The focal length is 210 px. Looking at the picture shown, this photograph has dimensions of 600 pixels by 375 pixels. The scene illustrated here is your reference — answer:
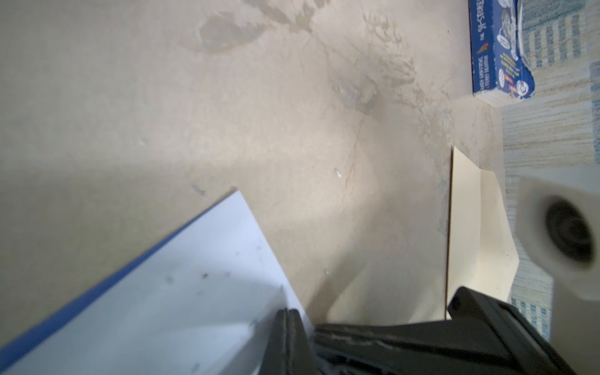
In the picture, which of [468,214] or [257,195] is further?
[468,214]

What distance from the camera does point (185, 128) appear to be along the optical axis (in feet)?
0.254

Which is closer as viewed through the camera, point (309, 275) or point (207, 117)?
point (207, 117)

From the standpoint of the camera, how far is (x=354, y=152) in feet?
0.440

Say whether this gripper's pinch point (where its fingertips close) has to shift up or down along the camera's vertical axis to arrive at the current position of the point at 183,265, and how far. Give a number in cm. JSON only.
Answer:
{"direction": "up", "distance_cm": 2.2}

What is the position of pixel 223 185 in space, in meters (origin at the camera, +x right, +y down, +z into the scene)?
(-0.026, 0.002, 0.085)

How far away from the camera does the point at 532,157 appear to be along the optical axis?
1.316ft

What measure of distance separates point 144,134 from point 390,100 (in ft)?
0.530

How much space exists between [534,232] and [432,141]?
41.6 cm

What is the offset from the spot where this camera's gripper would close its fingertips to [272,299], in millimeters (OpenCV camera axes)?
(-6, 0, 3)

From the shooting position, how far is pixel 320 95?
118 mm

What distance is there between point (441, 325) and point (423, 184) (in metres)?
0.122

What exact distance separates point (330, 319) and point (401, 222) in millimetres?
92

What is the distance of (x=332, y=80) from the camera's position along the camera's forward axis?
0.124 m

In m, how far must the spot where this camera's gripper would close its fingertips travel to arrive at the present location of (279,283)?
0.008

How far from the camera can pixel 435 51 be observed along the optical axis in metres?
0.215

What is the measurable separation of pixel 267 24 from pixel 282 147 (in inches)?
2.15

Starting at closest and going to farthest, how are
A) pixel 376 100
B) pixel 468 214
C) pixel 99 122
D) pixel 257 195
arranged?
pixel 99 122 → pixel 257 195 → pixel 376 100 → pixel 468 214

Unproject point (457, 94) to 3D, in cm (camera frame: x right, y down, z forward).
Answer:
(20.4, -9.7, 25.1)

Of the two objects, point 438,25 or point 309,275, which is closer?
point 309,275

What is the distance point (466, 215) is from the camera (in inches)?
10.01

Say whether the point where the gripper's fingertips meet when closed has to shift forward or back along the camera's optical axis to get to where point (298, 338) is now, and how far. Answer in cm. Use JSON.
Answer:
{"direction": "back", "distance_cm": 2.2}

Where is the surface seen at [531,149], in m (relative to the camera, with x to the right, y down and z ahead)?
(0.469, -0.056, 0.402)

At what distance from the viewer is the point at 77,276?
0.060m

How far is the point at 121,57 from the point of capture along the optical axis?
0.067 metres

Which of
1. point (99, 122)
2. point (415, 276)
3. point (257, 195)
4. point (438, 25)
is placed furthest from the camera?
point (438, 25)
